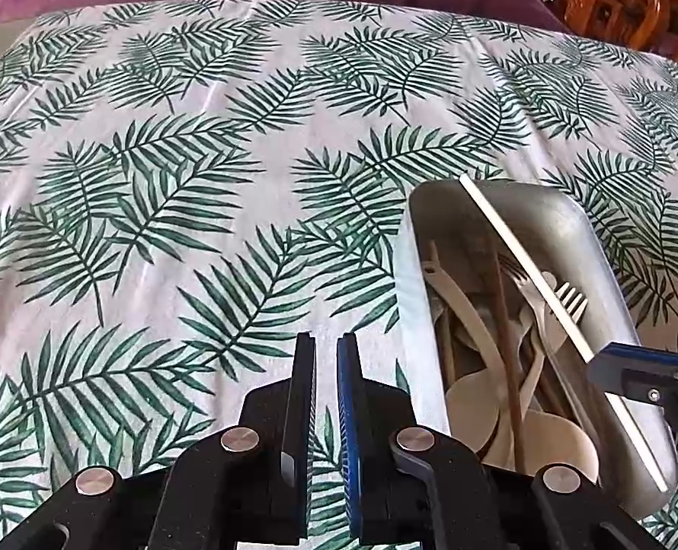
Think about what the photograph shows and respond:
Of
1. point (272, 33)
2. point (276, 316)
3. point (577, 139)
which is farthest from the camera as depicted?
point (272, 33)

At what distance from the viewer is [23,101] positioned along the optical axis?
1.217ft

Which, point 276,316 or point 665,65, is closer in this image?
point 276,316

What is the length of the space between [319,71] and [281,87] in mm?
52

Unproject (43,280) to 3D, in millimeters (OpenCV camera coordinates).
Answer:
(-192, 7, 262)

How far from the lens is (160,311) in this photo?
261mm

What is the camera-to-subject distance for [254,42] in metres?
0.458

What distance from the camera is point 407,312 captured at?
10.06 inches

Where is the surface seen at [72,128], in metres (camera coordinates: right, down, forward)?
(-0.235, -0.124, 0.350)

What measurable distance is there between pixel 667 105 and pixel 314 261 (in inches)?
22.45

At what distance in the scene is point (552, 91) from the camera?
0.467 meters

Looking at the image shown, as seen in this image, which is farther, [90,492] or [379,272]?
[379,272]

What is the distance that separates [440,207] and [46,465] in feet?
0.897

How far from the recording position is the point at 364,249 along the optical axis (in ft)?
0.998

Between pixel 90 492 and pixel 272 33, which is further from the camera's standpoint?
pixel 272 33

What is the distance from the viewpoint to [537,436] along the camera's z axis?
0.713 feet

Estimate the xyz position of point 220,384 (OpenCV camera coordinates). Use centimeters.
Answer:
(-6.2, 5.9, 24.0)

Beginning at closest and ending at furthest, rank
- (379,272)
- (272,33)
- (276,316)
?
(276,316)
(379,272)
(272,33)

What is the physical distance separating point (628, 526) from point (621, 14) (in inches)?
39.94

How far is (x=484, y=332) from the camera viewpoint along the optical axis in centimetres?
24.5

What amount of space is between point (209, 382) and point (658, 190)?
0.437 m

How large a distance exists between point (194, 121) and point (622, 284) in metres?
0.368

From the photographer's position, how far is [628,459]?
211mm
